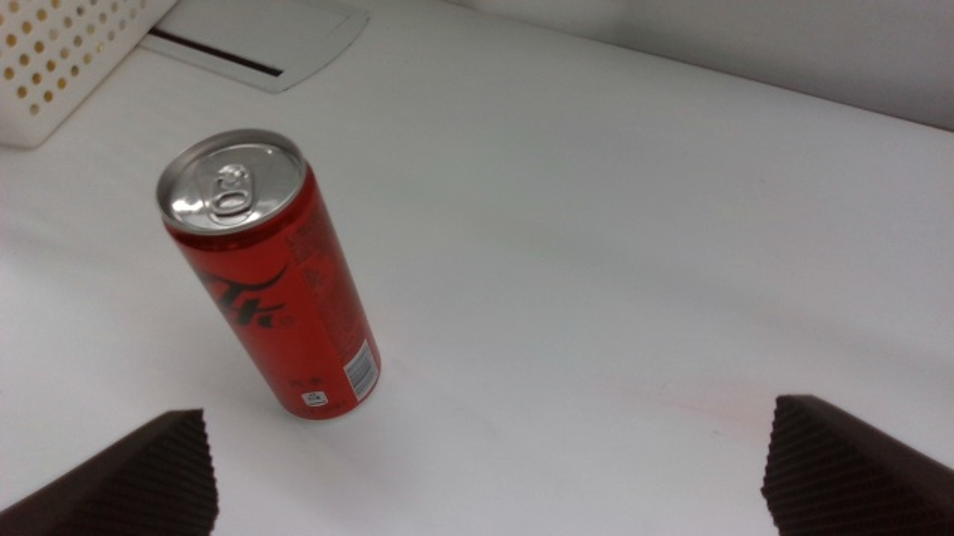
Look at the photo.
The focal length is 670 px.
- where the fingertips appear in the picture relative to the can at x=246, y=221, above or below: below
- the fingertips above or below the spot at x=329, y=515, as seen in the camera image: above
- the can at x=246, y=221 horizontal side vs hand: left
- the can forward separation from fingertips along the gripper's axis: 11.9 cm
